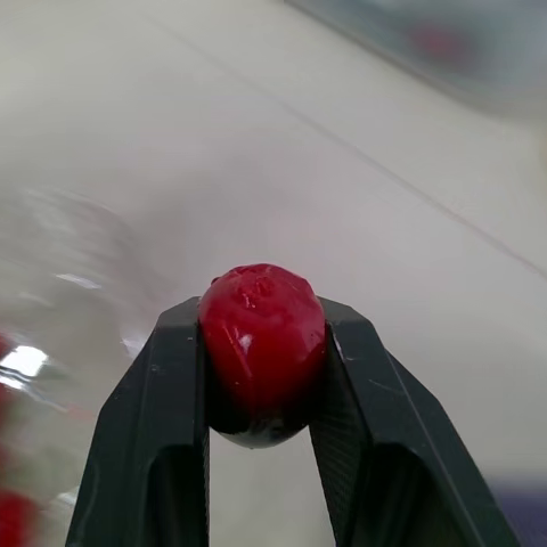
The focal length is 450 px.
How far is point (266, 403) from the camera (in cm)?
6.9
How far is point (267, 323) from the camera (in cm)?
7.0
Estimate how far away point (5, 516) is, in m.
0.212
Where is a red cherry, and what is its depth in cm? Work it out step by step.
Pixel: (262, 318)
Edge pixels: (210, 360), (324, 348)
Span in pixels = √((324 - 210)² + (360 - 348)²) = 115 px
Physical span ≈ 1.8 cm
Distance = focal length × physical span / span in pixels = 450 × 1.8 / 115 = 7.0 cm
